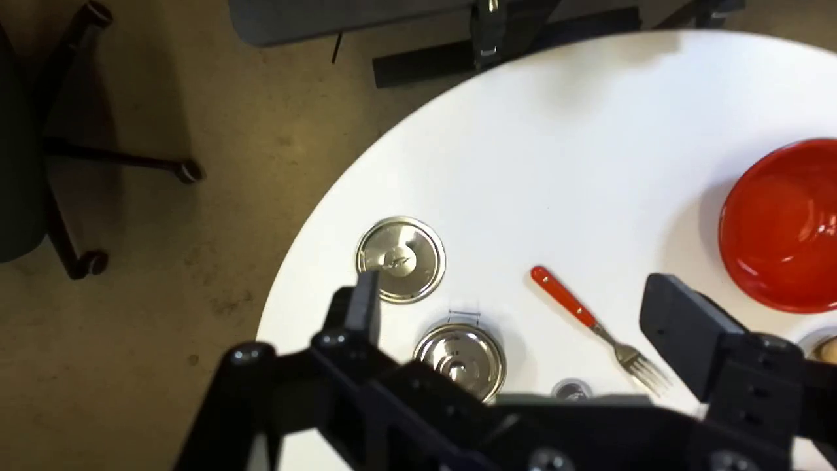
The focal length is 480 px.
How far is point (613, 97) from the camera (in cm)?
48.4
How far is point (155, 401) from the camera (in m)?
1.66
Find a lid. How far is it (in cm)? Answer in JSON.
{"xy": [399, 247], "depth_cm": 53.4}
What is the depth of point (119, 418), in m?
1.69
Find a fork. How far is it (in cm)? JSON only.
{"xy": [637, 365], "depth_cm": 51.8}
